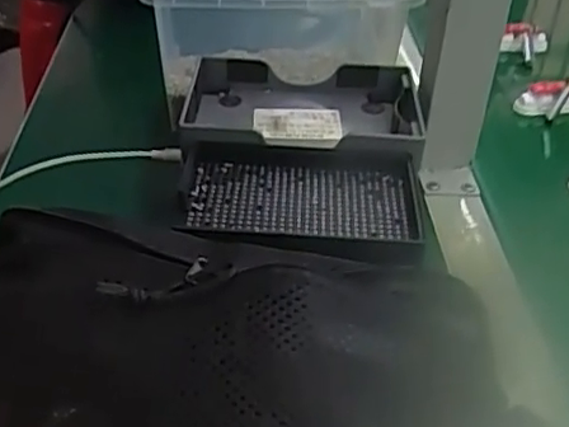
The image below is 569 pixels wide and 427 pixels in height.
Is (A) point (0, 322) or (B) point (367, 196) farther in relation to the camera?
(B) point (367, 196)

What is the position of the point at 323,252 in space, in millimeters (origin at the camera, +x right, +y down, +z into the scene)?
(19, 20, 374)

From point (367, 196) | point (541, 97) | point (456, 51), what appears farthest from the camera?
point (541, 97)

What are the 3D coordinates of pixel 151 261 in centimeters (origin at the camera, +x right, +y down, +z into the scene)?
(-5.9, 2.1, 32.7)

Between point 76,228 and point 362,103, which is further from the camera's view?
point 362,103

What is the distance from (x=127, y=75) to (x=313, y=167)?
291mm

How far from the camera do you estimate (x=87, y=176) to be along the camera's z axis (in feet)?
1.693

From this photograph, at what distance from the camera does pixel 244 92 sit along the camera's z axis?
533mm

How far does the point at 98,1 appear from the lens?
714 mm

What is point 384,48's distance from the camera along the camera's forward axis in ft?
1.793

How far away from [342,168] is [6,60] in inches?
67.18

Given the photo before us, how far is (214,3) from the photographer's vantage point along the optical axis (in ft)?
1.646

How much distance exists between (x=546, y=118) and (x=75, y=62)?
0.460 meters

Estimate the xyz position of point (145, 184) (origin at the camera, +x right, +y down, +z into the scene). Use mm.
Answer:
(-95, -19, 508)

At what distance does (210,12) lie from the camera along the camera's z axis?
513 millimetres

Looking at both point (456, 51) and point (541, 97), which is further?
point (541, 97)

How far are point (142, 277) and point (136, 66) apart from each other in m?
0.379

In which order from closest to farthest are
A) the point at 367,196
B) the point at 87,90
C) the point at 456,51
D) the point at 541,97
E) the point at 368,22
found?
1. the point at 367,196
2. the point at 456,51
3. the point at 368,22
4. the point at 541,97
5. the point at 87,90

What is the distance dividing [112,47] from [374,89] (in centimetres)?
28.4

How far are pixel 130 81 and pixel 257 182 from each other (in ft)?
0.904

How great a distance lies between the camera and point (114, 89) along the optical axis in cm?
70.2

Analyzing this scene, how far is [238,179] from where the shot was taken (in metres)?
0.450

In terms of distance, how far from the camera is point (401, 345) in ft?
1.046
